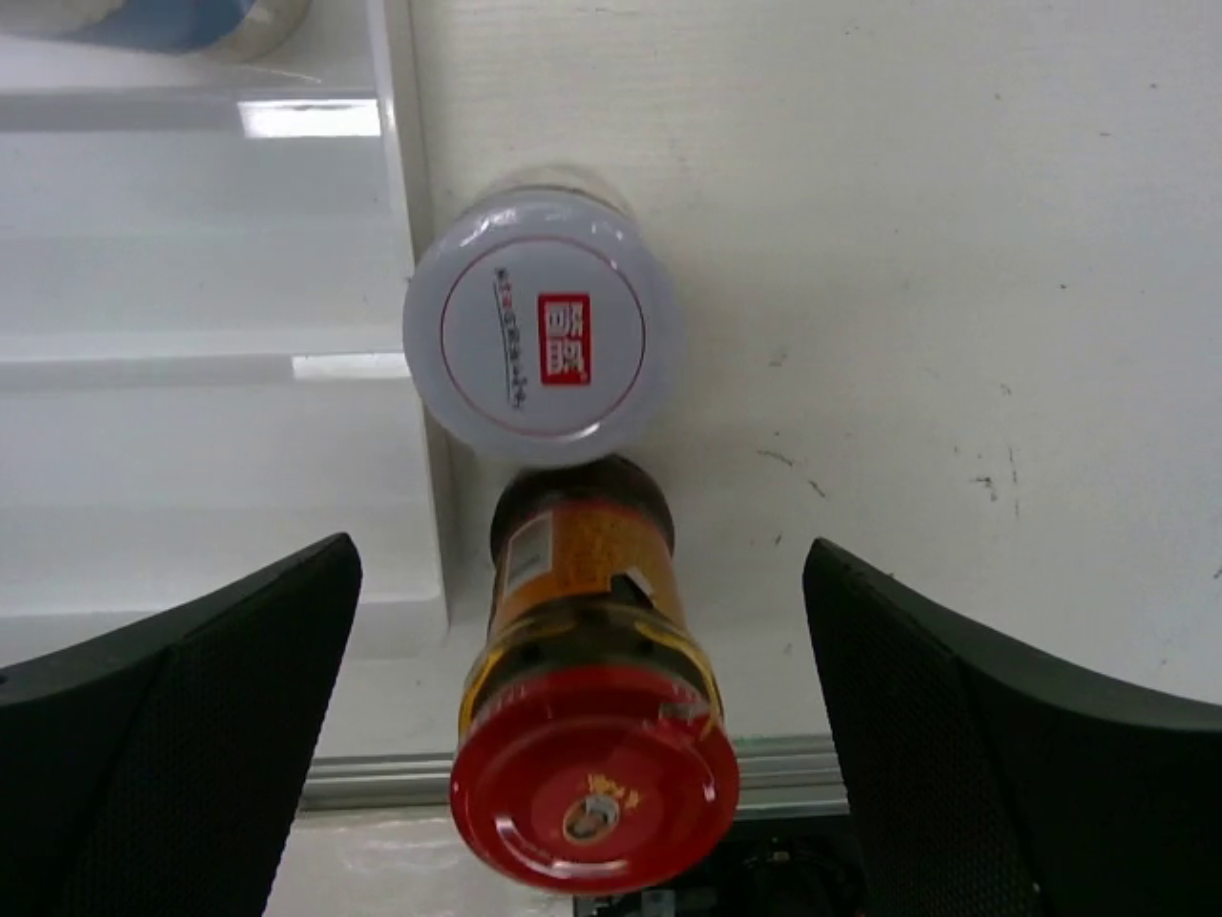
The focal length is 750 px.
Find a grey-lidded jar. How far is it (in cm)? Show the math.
Location: (545, 335)
Edge pixels: (448, 229), (643, 425)
Span in the image = sqrt((643 - 448)^2 + (425 - 229)^2) = 276 px
Physical span: about 6.0 cm
Distance from the camera = focal length * physical span / span in the image = 750 * 6.0 / 276 = 16.3 cm
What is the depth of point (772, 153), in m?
0.237
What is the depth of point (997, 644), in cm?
9.2
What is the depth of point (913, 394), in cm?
27.5
